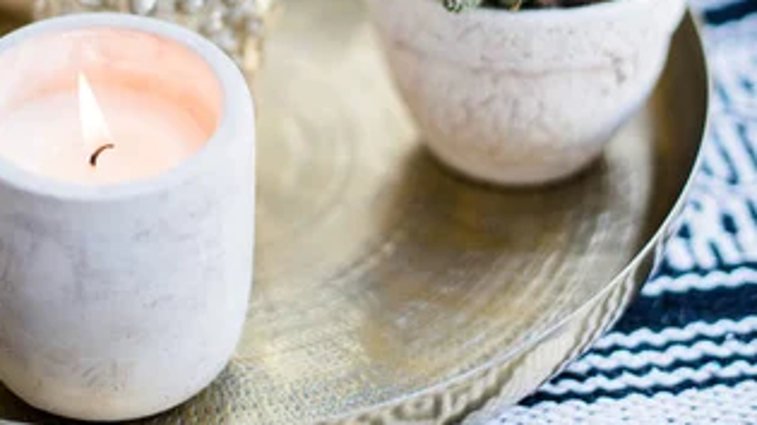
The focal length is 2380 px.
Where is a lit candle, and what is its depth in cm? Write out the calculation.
Position in the image: (102, 212)
Edge pixels: (92, 15), (116, 418)
Apparent span = sqrt((116 - 92)^2 + (418 - 15)^2) = 404 px
Physical span ≈ 9.9 cm
Distance from the camera = focal length * physical span / apparent span = 2380 * 9.9 / 404 = 58.3 cm
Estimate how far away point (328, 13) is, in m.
0.788
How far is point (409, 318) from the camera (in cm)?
64.5
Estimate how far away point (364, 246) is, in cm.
67.1
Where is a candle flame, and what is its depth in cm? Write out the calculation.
Position in the image: (92, 123)
Edge pixels: (82, 75), (94, 166)
Apparent span = sqrt((94 - 82)^2 + (166 - 75)^2) = 92 px
Physical span ≈ 2.3 cm
Distance from the camera = focal length * physical span / apparent span = 2380 * 2.3 / 92 = 59.5 cm
